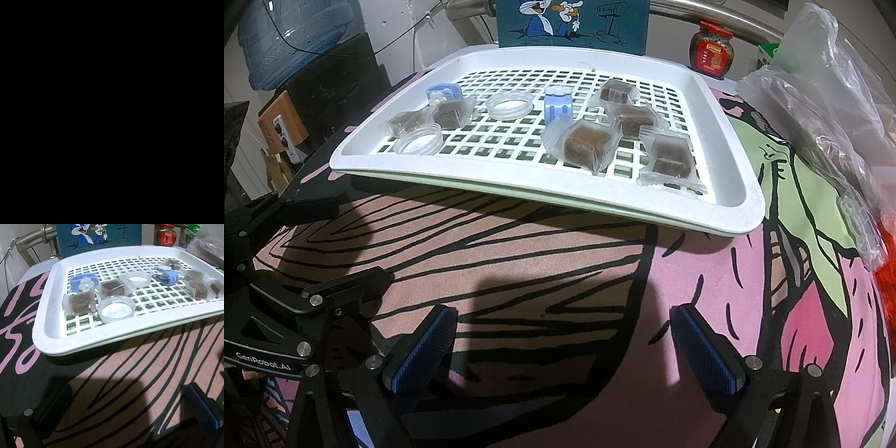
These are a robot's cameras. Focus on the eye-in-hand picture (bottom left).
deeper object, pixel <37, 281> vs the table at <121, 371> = pixel <37, 281>
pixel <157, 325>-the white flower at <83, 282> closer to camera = pixel <157, 325>
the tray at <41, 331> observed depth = 4.7 inches
